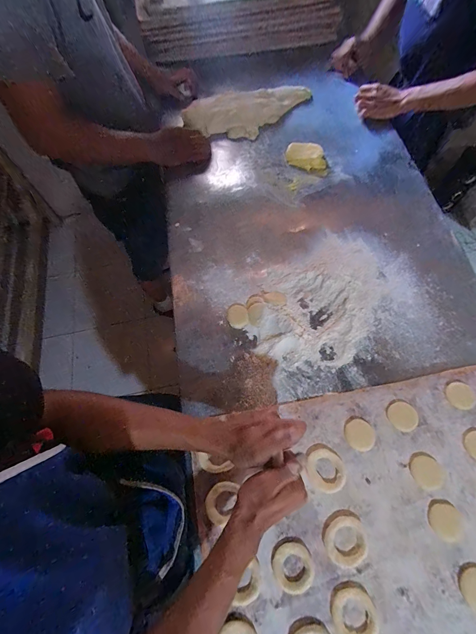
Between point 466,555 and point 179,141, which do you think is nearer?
point 466,555

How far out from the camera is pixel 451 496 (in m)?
0.435

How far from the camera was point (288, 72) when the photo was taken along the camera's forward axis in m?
1.113

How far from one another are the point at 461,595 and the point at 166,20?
5.194 feet

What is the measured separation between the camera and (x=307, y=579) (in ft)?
1.278

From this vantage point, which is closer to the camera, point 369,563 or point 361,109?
point 369,563

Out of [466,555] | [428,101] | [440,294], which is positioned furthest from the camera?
[428,101]

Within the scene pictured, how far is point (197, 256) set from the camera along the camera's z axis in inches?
25.03

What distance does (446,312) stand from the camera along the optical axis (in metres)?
0.568

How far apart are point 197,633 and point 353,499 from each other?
26.8cm

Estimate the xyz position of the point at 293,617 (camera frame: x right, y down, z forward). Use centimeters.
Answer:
(7.5, 40.9, 38.5)

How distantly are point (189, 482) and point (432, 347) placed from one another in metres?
0.503

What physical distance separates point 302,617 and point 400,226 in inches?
28.74

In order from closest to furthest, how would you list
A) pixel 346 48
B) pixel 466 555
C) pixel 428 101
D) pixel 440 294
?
pixel 466 555 → pixel 440 294 → pixel 428 101 → pixel 346 48

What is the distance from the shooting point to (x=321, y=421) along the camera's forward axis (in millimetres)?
487

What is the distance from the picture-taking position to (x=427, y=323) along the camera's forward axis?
565 mm

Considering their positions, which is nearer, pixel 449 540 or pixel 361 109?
pixel 449 540

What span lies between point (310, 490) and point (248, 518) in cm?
15.0

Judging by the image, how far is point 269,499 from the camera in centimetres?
33.2

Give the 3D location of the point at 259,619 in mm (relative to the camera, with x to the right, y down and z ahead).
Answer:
(29, 411, 384)

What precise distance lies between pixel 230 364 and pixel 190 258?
0.849 ft

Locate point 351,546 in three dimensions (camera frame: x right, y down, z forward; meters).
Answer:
(0.166, 0.337, 0.416)

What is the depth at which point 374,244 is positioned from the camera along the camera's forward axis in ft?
2.076
